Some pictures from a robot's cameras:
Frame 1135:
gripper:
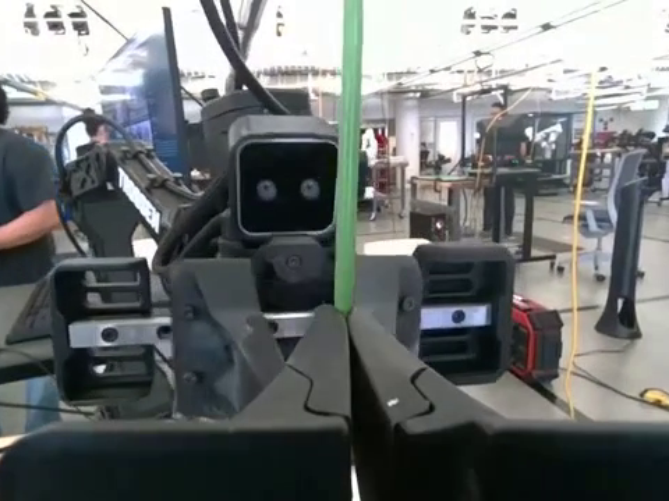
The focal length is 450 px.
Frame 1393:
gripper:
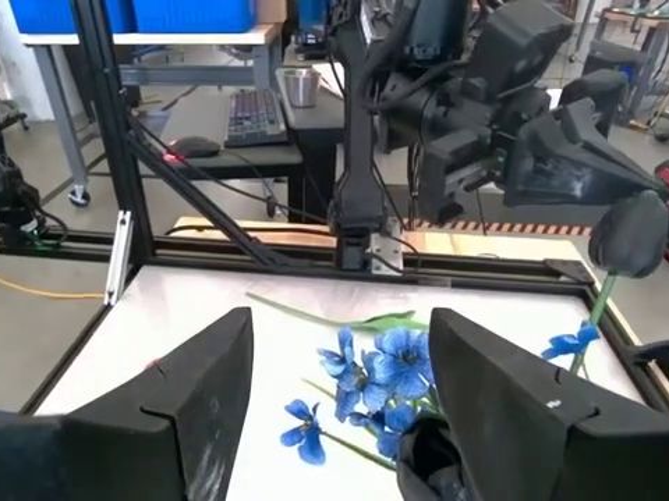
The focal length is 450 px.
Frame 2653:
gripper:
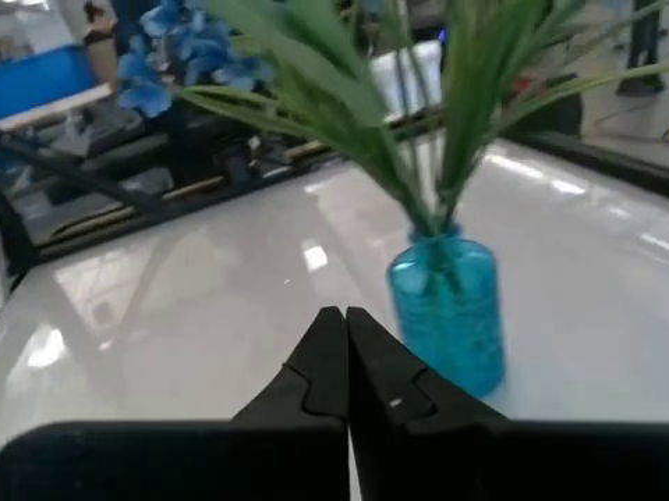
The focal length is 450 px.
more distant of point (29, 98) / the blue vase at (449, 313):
point (29, 98)
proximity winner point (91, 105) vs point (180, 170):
point (180, 170)
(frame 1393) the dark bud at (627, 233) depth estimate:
0.28 meters
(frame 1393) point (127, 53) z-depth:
2.94 meters
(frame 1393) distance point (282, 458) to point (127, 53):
3.21 meters
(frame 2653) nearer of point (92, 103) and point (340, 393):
point (340, 393)
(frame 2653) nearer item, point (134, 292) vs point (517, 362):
point (517, 362)
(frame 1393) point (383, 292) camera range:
0.72 meters
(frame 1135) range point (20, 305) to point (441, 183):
4.46 meters
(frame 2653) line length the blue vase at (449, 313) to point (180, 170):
0.91 meters
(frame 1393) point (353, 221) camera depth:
0.70 meters
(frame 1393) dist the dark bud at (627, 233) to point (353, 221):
0.44 meters
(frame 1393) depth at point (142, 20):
2.12 meters
